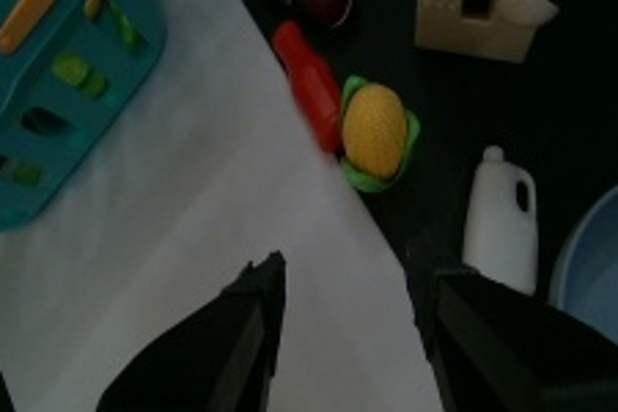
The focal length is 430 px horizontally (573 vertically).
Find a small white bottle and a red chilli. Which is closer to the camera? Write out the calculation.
Small white bottle: pixel (501, 226), depth: about 22.3 cm
Red chilli: pixel (311, 89), depth: about 25.3 cm
Comparison: 22.3 < 25.3
Answer: small white bottle
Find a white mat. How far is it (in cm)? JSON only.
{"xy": [149, 289], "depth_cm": 27.9}
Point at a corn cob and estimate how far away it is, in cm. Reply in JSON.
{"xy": [380, 133], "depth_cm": 20.9}
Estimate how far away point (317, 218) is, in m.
0.266
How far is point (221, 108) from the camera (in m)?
0.289
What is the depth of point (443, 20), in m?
0.226
